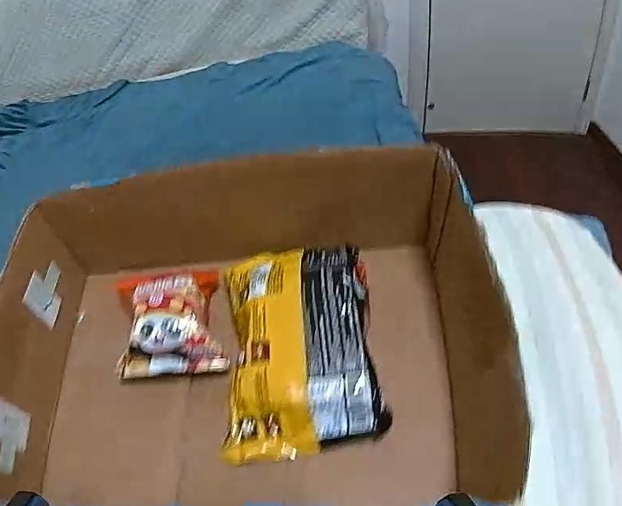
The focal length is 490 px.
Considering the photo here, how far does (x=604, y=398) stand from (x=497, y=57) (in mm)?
1740

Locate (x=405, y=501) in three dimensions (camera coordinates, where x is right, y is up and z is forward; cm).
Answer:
(6.8, -16.1, 29.0)

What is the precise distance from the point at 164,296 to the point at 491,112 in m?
1.900

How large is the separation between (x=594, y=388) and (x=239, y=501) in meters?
0.280

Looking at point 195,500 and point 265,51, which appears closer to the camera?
point 195,500

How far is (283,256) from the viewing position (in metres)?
0.393

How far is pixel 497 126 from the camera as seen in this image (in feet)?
6.447

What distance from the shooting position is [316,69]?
1.359 m

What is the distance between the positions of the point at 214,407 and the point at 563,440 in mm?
263

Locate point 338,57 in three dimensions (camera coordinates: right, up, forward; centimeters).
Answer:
(9.7, 60.0, 140.6)

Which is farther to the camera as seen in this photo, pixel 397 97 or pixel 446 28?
pixel 446 28

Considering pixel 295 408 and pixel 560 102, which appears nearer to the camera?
pixel 295 408

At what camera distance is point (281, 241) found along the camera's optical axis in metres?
0.418

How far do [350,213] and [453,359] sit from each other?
141 millimetres

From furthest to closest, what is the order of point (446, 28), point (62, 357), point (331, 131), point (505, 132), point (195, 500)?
point (505, 132) → point (446, 28) → point (331, 131) → point (62, 357) → point (195, 500)

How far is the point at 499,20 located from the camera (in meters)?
1.599

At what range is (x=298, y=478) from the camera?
0.306m

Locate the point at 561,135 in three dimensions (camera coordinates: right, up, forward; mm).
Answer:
(1138, 583, 1964)

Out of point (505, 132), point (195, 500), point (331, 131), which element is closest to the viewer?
point (195, 500)

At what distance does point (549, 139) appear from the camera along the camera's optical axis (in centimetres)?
193.2

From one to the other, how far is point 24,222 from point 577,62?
211.0 cm

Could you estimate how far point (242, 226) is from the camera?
0.403 meters

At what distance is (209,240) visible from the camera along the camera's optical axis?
41.3 centimetres
